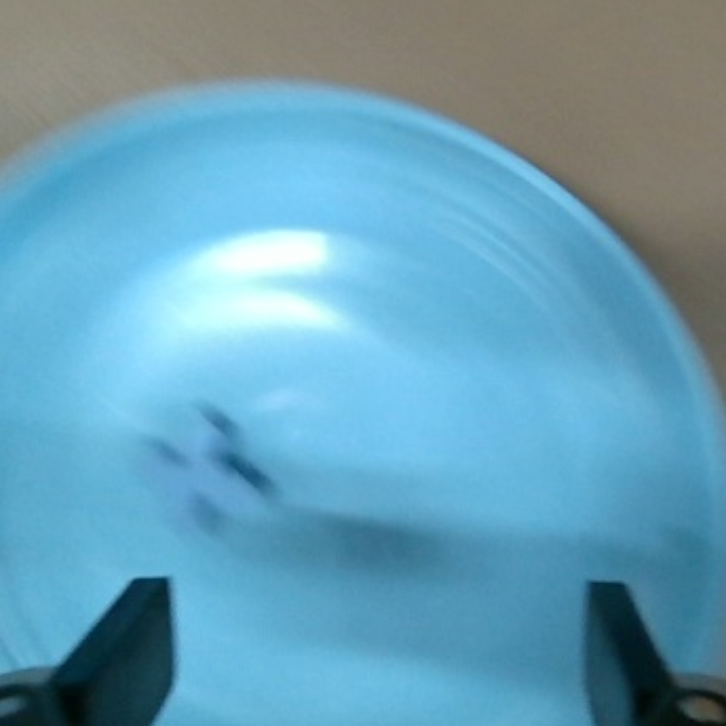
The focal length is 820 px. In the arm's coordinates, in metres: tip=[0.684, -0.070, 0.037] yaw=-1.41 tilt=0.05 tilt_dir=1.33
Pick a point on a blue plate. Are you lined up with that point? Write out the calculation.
Blue plate: pixel (283, 349)
Where the gripper would land: (392, 573)
Gap right in the picture ≈ -0.024 m
Gap up in the picture ≈ 0.056 m
Picture right, in the arm's axes = (cos(yaw), sin(yaw)) = (cos(-1.41), sin(-1.41)) = (0.160, -0.987)
Picture up, in the arm's axes = (-sin(yaw), cos(yaw)) = (0.987, 0.160)
Move = gap right · picture right + gap up · picture up = -0.024 · (0.160, -0.987) + 0.056 · (0.987, 0.160) = (0.051, 0.033) m
Goal = tip + move = (0.684, -0.070) + (0.051, 0.033) = (0.735, -0.037) m
Distance to move = √(0.051² + 0.033²) = 0.061 m
Lined up (within 0.02 m)? 0.061 ≥ 0.02, so no
